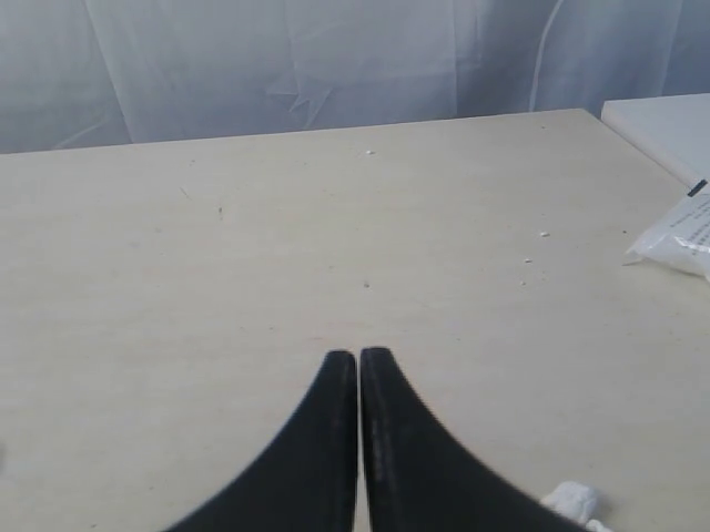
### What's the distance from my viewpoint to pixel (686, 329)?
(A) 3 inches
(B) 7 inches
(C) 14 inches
C

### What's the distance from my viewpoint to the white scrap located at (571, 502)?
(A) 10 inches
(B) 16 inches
A

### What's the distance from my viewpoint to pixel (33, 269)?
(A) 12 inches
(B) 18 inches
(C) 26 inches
B

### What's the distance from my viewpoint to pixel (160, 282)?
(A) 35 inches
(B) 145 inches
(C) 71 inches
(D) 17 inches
D

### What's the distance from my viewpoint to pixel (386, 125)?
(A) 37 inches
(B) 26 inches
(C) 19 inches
B

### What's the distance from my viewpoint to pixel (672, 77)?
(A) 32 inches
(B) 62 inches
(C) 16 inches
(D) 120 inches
A

